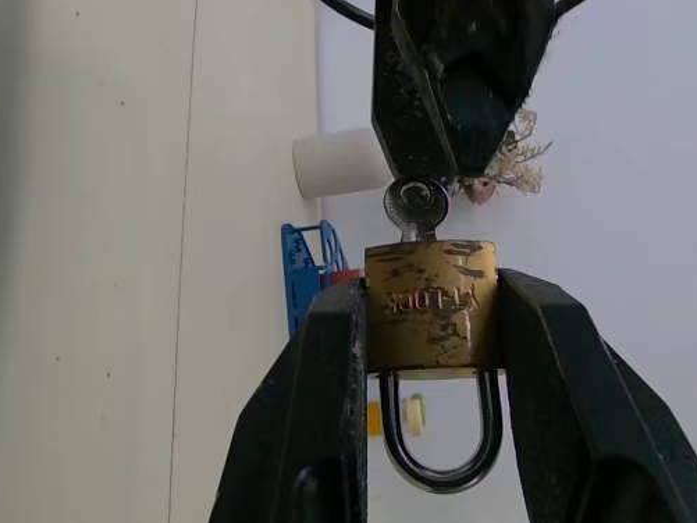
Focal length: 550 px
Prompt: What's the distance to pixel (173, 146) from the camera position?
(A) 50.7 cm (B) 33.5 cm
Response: (B) 33.5 cm

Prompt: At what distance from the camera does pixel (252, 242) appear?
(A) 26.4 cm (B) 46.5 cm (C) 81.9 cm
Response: (B) 46.5 cm

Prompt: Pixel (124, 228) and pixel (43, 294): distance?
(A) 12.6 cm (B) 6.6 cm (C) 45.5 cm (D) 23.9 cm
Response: (B) 6.6 cm

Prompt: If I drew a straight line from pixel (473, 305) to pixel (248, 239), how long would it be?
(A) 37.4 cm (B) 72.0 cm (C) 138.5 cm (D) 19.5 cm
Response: (A) 37.4 cm

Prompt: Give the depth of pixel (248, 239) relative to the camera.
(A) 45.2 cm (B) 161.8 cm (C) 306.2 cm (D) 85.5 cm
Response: (A) 45.2 cm

